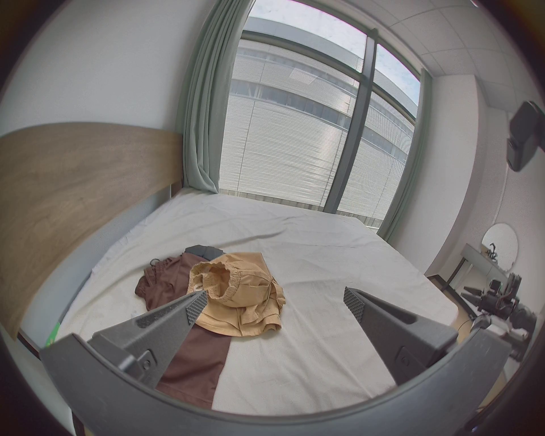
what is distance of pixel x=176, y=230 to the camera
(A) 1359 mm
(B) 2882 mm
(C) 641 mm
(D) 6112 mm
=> (C) 641 mm
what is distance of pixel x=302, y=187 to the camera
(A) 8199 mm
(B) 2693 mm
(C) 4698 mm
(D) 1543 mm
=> (D) 1543 mm
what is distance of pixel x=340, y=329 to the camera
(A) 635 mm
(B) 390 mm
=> (B) 390 mm
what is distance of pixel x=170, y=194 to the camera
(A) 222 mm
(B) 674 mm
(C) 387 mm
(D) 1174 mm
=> (D) 1174 mm
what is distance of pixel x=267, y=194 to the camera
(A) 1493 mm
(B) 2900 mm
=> (A) 1493 mm
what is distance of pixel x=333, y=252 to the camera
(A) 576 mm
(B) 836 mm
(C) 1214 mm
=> (B) 836 mm
